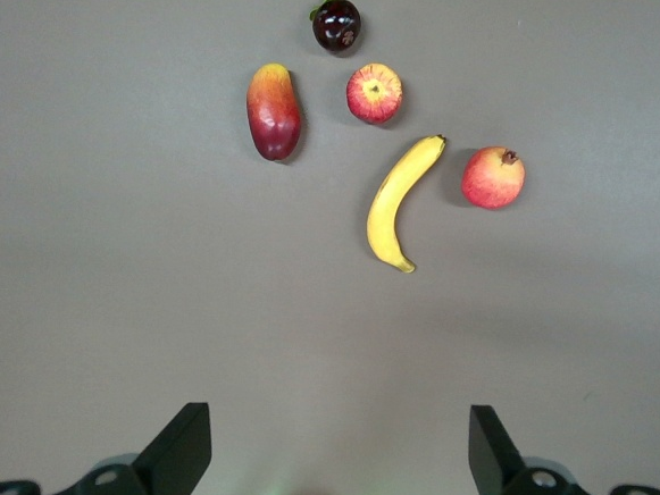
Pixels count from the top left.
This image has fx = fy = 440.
Input: Looking at the picture, what's the actual width of the mango-like fruit seen at <274, 110>?
Output: 7 cm
Input: Compared to 4.5 cm, is the crowned red fruit seen at <494, 177> wider? Return a boolean.
Output: true
Input: Could you tell me how far apart the banana seen at <387, 204> and the apple seen at <375, 92> really are?
Output: 14 cm
Input: the depth at the crowned red fruit seen at <494, 177>?
Output: 54 cm
Input: From the image, estimate how long the mango-like fruit seen at <274, 110> really is.
Output: 12 cm
